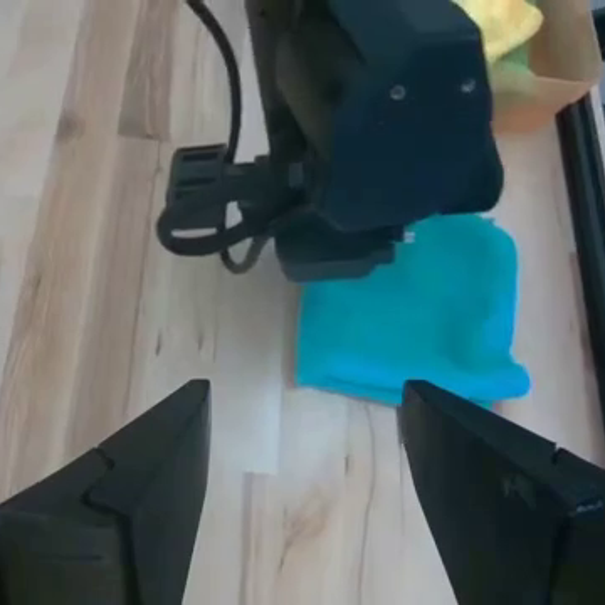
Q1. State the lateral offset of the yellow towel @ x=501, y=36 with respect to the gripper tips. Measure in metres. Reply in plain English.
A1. The side offset from the fingertips to the yellow towel @ x=501, y=36 works out to 0.169 metres to the right.

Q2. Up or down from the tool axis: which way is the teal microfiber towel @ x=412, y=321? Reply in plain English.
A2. In the gripper's frame, the vertical direction toward the teal microfiber towel @ x=412, y=321 is down.

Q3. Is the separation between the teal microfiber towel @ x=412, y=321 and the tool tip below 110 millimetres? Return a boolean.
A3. false

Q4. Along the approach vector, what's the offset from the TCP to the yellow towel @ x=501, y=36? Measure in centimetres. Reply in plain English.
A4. The yellow towel @ x=501, y=36 lies ahead of the gripper tips, along the gripper axis, by 34.6 centimetres.

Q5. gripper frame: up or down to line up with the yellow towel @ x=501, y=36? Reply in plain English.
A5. In the tool frame, the vertical direction toward the yellow towel @ x=501, y=36 is up.

